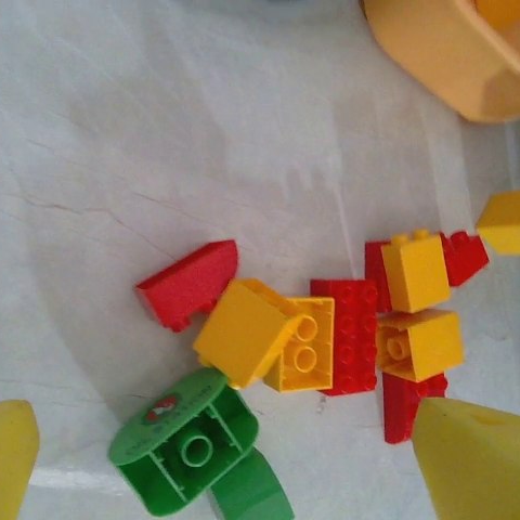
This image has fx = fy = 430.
Q: If a person nudged the glossy red sloped brick @ (464, 249) into line with the gripper, toward which side of the image would they nudge it?
A: left
Q: Does the red lego @ (187, 287) sit within 50 millimetres of the gripper's aim axis? Answer yes or no.
A: yes
Q: Is the round-ended green lego @ (197, 430) to the left or right of the glossy red sloped brick @ (464, 249) in the image?
A: left
Q: Which direction on screen, down or up, brings the round-ended green lego @ (197, 430) to the red lego @ (187, 287)?
A: up
Q: To place the round-ended green lego @ (197, 430) at the glossy red sloped brick @ (464, 249), would a person move it down or up in the picture?
A: up
